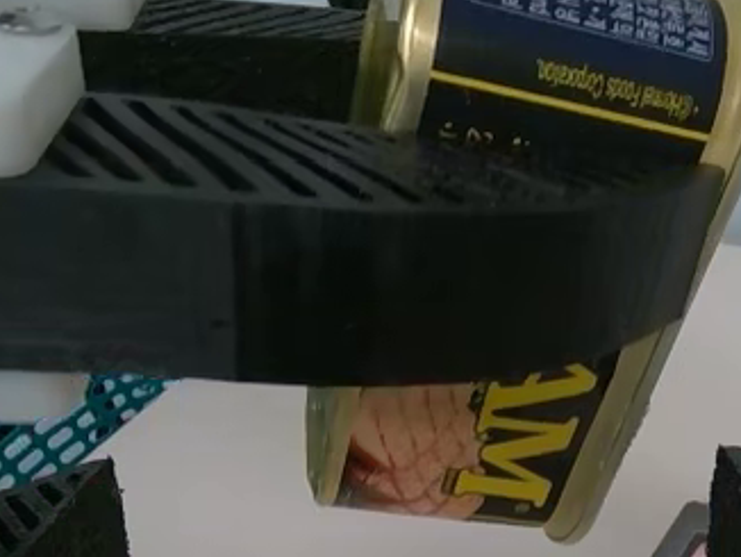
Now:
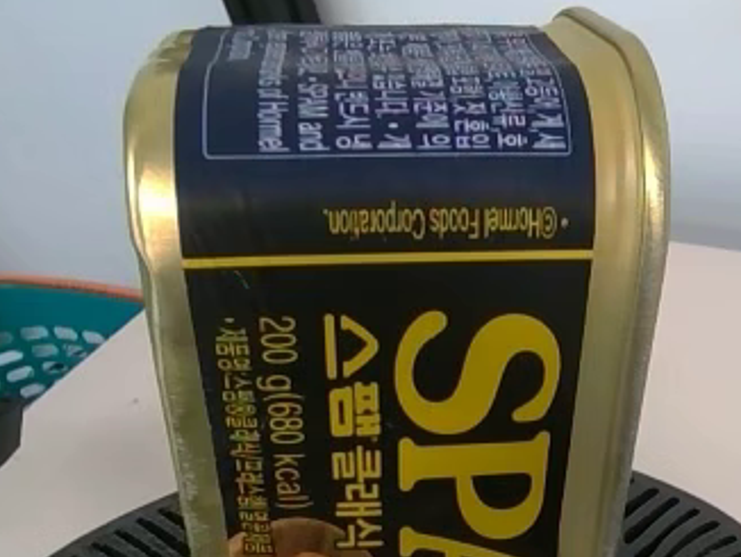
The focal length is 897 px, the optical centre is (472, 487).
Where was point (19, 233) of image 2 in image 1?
hidden
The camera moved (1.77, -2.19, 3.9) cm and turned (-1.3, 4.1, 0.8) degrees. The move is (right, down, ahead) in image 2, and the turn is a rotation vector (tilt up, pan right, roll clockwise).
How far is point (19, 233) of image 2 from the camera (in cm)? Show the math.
Match in image 1: hidden, so can't triangulate
Depth by eye ~ 94.9 cm
